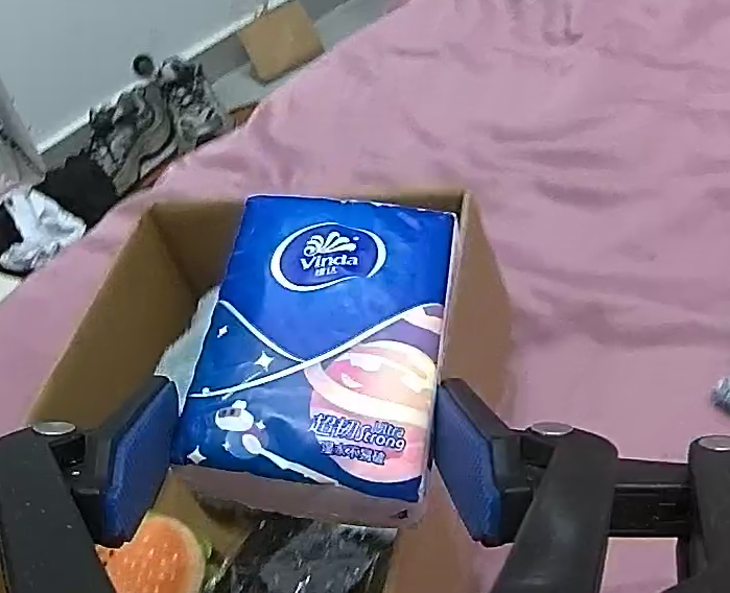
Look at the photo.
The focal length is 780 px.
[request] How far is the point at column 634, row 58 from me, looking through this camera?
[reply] Around 0.48 m.
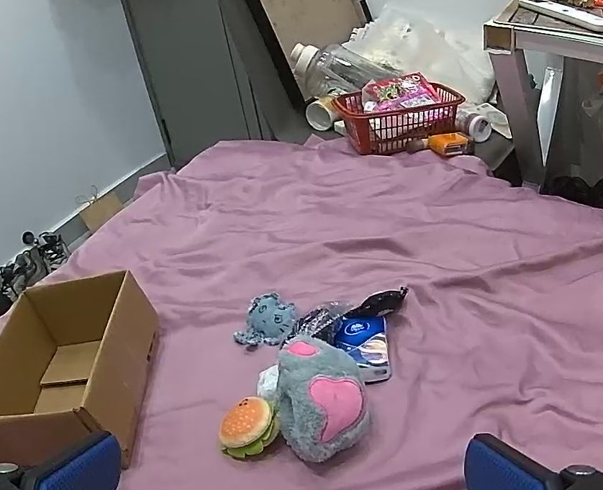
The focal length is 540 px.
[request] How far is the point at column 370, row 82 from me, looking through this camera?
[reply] Around 0.96 m.
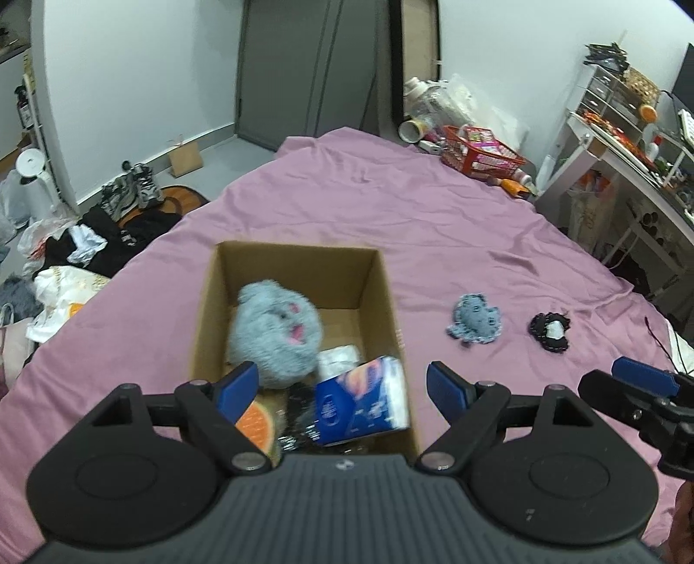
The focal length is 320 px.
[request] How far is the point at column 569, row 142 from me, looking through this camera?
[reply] Around 0.77 m.
